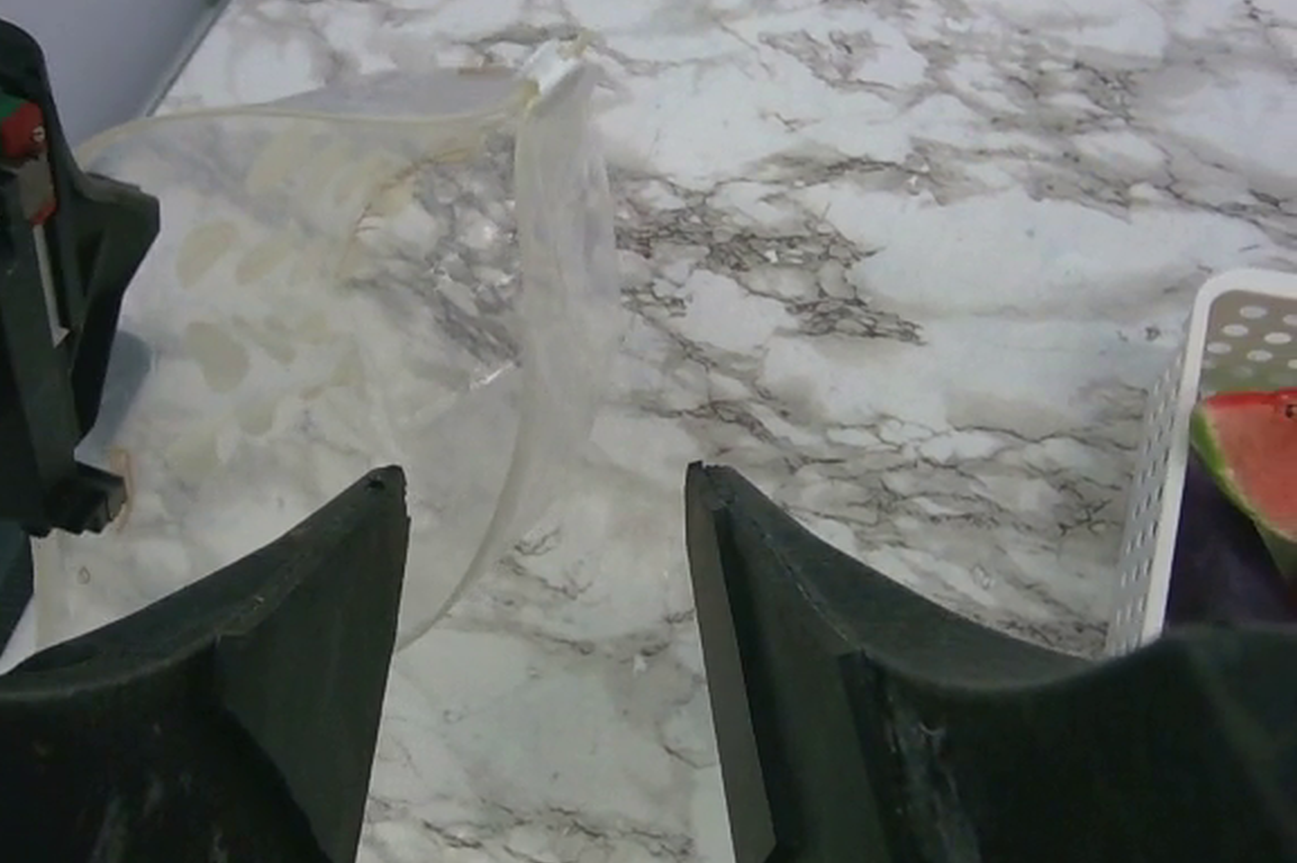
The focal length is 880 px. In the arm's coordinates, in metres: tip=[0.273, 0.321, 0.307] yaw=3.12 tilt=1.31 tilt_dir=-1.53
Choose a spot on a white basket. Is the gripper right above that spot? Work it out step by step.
White basket: pixel (1239, 347)
Spot straight below the gripper: (723, 676)
Offset right in the picture: about 0.230 m
Offset up in the picture: about 0.118 m
Picture right, in the arm's axes = (cos(yaw), sin(yaw)) = (cos(3.12), sin(3.12)) = (-1.000, 0.022)
Picture up, in the arm's axes = (-sin(yaw), cos(yaw)) = (-0.022, -1.000)
Move = offset right * picture right + offset up * picture up = 0.230 * (-1.000, 0.022) + 0.118 * (-0.022, -1.000) = (-0.233, -0.113) m
Target = tip + move = (0.273, 0.321) + (-0.233, -0.113) = (0.040, 0.208) m
Length of the move = sqrt((-0.233)^2 + (-0.113)^2) = 0.259 m
Lined up (within 0.02 m)? 0.259 >= 0.02, so no
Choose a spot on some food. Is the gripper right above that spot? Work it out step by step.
Food: pixel (1244, 434)
Spot straight below the gripper: (723, 676)
Offset right in the picture: about 0.193 m
Offset up in the picture: about 0.060 m
Picture right, in the arm's axes = (cos(yaw), sin(yaw)) = (cos(3.12), sin(3.12)) = (-1.000, 0.022)
Picture up, in the arm's axes = (-sin(yaw), cos(yaw)) = (-0.022, -1.000)
Move = offset right * picture right + offset up * picture up = 0.193 * (-1.000, 0.022) + 0.060 * (-0.022, -1.000) = (-0.194, -0.056) m
Target = tip + move = (0.273, 0.321) + (-0.194, -0.056) = (0.079, 0.265) m
Length of the move = sqrt((-0.194)^2 + (-0.056)^2) = 0.202 m
Lined up (within 0.02 m)? 0.202 >= 0.02, so no
